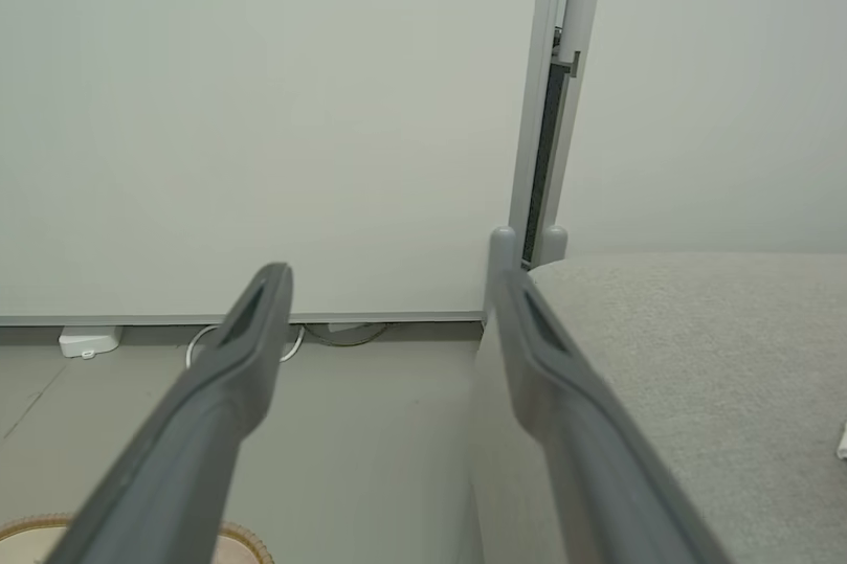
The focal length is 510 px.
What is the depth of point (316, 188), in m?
0.750
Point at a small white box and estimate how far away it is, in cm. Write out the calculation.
Location: (87, 340)
Edge pixels: (59, 343), (118, 343)
Apparent size = 118 - 59 = 59 px
Real size ≈ 9.7 cm
Distance = focal length · real size / apparent size = 510 · 9.7 / 59 = 83.8 cm
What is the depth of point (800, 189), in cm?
75.7
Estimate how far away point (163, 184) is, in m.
0.740
